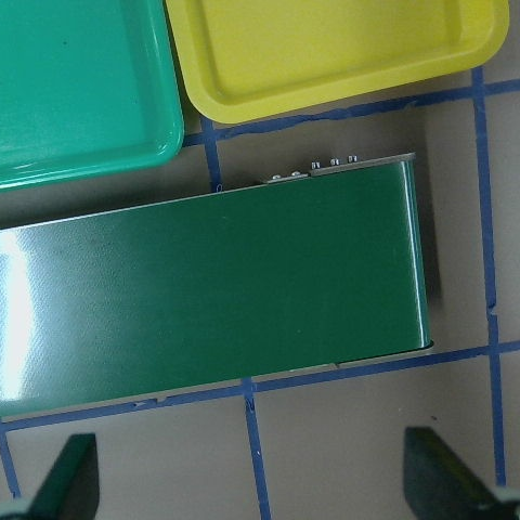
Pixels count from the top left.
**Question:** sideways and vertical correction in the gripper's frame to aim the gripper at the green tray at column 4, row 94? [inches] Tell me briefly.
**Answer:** Shift 7.4 in left and 6.6 in up.

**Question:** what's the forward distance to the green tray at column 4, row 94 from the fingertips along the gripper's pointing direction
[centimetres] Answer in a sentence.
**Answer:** The approach depth from the fingertips to the green tray at column 4, row 94 is about 29.0 cm.

